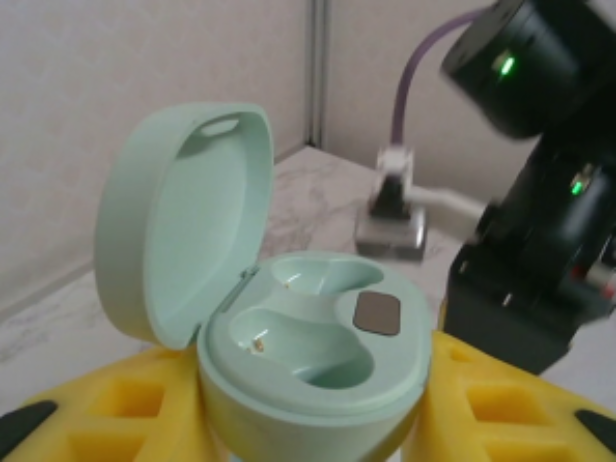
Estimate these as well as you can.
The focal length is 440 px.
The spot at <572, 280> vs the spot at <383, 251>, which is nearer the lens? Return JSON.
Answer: {"estimate": "spot at <572, 280>"}
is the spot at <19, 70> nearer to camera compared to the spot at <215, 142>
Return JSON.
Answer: {"estimate": false}
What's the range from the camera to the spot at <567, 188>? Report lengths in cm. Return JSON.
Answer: {"estimate_cm": 21.9}
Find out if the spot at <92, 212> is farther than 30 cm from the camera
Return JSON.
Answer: {"estimate": true}
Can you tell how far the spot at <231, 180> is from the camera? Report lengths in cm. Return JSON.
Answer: {"estimate_cm": 9.8}
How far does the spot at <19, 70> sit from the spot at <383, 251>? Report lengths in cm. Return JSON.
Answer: {"estimate_cm": 43.7}
